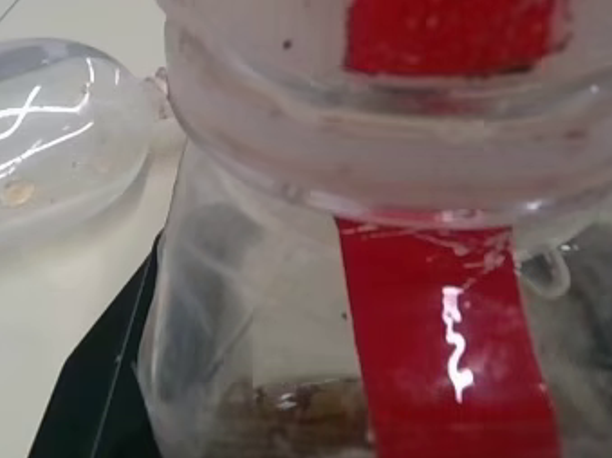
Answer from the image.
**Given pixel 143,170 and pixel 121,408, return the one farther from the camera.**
Farther: pixel 143,170

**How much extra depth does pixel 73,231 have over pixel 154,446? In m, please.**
Around 0.197 m deeper.

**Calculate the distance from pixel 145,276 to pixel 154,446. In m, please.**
About 0.017 m.

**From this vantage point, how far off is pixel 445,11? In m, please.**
Close to 0.072 m.

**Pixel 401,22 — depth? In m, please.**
Pixel 401,22 sits about 0.074 m away.

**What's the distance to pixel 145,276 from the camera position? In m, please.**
Roughly 0.074 m.

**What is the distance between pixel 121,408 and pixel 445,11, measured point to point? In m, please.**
That's roughly 0.050 m.

